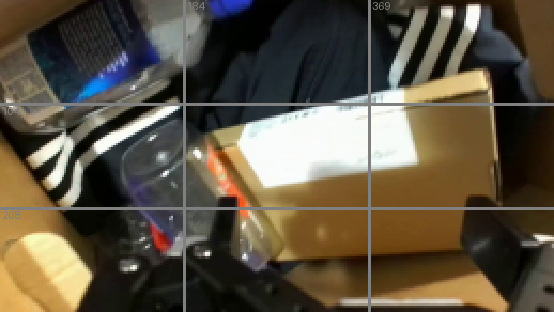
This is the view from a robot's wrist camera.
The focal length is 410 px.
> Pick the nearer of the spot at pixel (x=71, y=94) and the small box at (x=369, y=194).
the spot at pixel (x=71, y=94)
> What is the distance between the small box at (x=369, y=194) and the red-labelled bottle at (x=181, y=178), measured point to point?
14.5cm
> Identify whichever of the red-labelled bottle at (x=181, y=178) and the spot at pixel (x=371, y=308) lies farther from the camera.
the red-labelled bottle at (x=181, y=178)
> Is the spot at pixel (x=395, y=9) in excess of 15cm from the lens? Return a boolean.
true
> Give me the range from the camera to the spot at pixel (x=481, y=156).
27.7cm
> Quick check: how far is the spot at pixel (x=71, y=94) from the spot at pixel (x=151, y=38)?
6.4cm
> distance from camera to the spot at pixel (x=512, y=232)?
12.9cm
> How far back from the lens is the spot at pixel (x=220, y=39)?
31.8cm
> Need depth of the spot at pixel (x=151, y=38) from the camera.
24.3cm
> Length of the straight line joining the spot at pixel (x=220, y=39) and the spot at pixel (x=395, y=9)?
15.2cm
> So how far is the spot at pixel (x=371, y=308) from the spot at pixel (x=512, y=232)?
6.3cm
